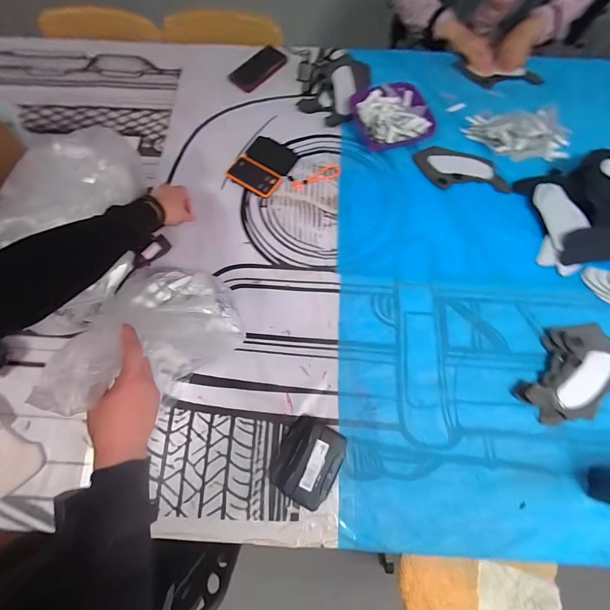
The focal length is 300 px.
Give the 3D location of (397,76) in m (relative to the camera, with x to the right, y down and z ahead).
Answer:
(0.292, -0.720, 0.957)

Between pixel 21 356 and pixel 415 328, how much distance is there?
2.609ft

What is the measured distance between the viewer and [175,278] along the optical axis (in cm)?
52.7

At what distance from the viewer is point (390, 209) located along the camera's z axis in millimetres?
701

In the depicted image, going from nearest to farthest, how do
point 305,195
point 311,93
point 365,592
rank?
point 305,195 < point 311,93 < point 365,592

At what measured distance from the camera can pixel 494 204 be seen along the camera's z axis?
71.0 cm

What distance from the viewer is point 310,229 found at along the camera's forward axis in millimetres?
684

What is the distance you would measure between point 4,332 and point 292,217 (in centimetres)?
61.3

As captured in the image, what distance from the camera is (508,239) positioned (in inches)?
26.83

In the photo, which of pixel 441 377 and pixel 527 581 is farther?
pixel 527 581

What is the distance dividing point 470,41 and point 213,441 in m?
1.456

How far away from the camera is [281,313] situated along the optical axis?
627 millimetres

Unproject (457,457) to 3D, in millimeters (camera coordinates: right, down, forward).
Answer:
(273, 273, 543)

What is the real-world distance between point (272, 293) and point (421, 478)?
438 millimetres

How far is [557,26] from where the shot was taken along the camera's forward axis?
918mm

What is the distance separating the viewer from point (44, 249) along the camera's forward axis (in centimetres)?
51.5

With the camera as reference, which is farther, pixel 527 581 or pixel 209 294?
pixel 527 581

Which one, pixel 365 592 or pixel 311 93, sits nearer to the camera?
pixel 311 93

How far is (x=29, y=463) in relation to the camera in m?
0.550

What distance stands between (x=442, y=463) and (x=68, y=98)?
1.363 metres

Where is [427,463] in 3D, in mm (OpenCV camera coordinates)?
(217, 281, 539)

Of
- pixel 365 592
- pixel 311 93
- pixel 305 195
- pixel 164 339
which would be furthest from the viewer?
pixel 365 592

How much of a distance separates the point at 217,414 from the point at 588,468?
668mm
